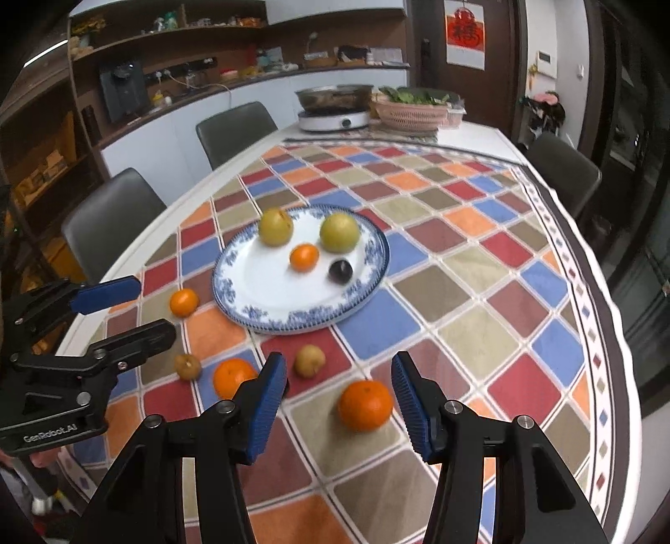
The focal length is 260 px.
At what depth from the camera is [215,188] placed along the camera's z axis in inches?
20.11

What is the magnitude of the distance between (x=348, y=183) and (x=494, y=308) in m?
0.330

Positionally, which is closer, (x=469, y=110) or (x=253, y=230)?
(x=253, y=230)

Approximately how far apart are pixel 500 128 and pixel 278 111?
185.7cm

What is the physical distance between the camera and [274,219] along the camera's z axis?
0.311 m

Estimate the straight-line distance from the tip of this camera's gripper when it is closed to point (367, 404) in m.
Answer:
0.060

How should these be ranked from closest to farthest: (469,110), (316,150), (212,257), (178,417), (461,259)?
(178,417) → (461,259) → (212,257) → (316,150) → (469,110)

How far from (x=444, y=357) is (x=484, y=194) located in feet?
1.159

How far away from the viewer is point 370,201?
0.398 metres

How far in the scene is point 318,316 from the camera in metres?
0.244

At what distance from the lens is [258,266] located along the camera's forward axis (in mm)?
312

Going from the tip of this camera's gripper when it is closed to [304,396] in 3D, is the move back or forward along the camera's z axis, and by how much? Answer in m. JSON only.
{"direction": "forward", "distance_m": 0.076}

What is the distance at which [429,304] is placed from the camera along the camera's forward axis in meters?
0.257

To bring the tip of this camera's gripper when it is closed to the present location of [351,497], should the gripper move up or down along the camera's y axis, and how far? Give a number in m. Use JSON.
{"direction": "down", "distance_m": 0.119}

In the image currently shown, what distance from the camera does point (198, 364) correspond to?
0.215 metres

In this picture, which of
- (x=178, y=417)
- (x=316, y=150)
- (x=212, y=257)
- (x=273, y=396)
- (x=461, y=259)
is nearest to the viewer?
(x=273, y=396)

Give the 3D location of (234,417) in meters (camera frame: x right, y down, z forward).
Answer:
(-0.035, 0.043, 0.073)

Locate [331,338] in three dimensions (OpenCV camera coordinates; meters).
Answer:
(-0.007, 0.047, 0.242)

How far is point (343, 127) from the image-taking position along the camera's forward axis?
0.678 metres

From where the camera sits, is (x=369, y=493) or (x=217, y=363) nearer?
(x=369, y=493)

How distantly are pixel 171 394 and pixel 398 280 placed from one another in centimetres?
27.3

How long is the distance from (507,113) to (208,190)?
238.9 cm

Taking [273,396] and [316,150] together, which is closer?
[273,396]

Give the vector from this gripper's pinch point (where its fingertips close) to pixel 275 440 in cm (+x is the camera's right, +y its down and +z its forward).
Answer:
(-5.3, 8.7, 5.0)

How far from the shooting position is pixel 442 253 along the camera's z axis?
30.5 centimetres

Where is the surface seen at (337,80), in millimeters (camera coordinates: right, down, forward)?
(-11, -1520, 1443)

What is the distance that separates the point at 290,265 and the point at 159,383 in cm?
21.0
